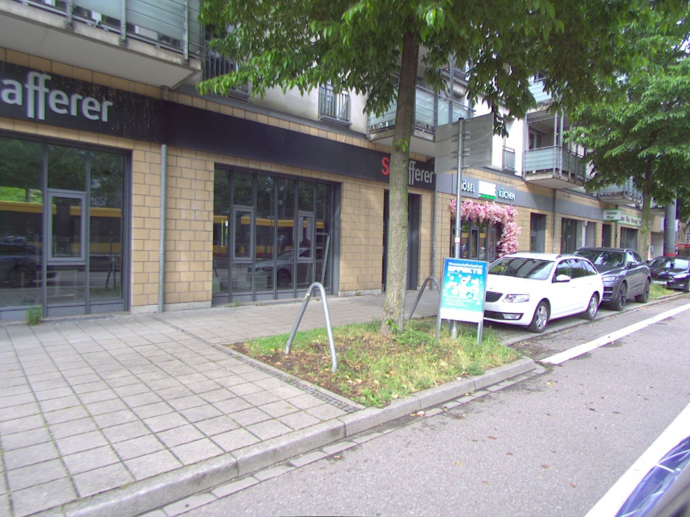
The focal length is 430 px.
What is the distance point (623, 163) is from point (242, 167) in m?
16.2

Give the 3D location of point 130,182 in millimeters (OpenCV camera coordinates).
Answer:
(-4095, -1392, 7947)

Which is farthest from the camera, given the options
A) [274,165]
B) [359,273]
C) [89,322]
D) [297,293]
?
[359,273]

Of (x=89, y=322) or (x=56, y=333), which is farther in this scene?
(x=89, y=322)

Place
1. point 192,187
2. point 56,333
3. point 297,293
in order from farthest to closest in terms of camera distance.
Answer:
point 297,293 > point 192,187 > point 56,333

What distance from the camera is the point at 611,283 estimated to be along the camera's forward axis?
11.6m

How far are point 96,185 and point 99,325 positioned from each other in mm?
10148

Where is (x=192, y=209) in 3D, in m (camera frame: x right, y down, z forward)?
(-3.10, -0.95, 8.51)

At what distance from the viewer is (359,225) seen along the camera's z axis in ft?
38.7

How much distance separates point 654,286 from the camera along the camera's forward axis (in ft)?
55.1

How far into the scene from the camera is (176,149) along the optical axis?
27.0 feet

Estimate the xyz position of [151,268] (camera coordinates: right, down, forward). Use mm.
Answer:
(-3709, 179, 8022)

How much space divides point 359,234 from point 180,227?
503cm

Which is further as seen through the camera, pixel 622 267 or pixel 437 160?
pixel 622 267

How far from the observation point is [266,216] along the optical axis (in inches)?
857

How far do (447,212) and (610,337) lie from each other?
23.8ft

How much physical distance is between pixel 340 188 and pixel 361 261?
203cm

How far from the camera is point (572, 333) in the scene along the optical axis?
8.57m

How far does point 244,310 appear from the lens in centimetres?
858

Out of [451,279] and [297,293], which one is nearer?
[451,279]

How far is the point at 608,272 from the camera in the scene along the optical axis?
38.4 feet

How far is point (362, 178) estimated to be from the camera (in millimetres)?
11823

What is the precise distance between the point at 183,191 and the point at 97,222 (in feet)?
25.5
